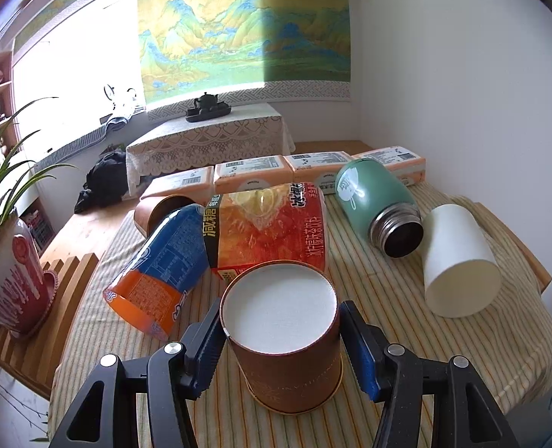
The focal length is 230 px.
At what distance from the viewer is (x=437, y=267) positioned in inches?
6.01

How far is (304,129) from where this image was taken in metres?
1.65

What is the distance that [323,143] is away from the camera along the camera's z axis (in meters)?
1.66

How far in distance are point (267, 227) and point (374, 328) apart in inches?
4.38

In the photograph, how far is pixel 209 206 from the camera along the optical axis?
0.19 m

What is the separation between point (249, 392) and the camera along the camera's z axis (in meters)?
0.14

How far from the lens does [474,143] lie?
643mm

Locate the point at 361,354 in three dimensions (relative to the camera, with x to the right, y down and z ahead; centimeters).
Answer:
(3.4, 5.2, 7.8)

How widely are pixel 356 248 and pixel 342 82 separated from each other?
5.458ft

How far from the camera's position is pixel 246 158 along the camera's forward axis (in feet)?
3.28

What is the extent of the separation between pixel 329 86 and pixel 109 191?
161.4 centimetres

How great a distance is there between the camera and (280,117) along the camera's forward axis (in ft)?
3.00

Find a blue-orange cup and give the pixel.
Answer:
(162, 266)

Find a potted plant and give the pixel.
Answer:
[11,271]

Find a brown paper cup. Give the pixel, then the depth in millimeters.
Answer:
(284, 342), 83 millimeters

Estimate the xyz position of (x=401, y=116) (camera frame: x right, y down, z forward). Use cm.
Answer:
(72.2, -64.3, 111.3)

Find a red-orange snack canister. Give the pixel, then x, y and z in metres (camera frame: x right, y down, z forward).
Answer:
[269, 229], at (-0.005, 0.004, 0.177)

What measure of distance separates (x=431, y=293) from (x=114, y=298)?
0.851ft

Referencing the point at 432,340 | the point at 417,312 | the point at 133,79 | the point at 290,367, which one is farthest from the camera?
the point at 133,79

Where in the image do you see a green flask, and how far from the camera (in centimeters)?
[378,209], 21.0 centimeters

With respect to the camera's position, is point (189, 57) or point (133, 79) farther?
point (133, 79)

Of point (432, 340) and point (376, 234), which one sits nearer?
point (432, 340)
